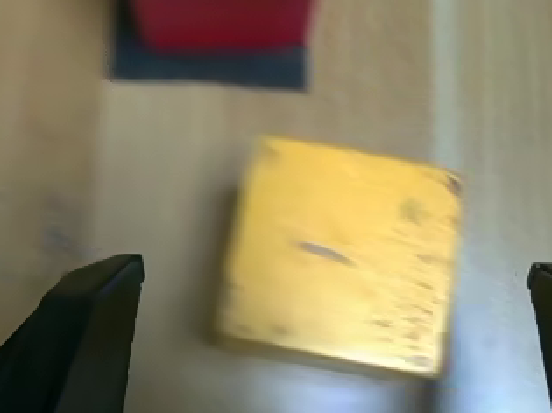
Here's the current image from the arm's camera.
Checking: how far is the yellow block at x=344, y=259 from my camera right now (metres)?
roughly 0.115 metres
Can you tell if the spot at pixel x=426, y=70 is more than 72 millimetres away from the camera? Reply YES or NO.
YES
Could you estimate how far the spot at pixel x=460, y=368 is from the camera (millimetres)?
roughly 146 millimetres
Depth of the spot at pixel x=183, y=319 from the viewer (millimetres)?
roughly 146 millimetres
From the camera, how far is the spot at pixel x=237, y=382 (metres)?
roughly 0.143 metres
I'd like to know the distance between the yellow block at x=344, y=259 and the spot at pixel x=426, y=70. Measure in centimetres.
roughly 7.1 centimetres
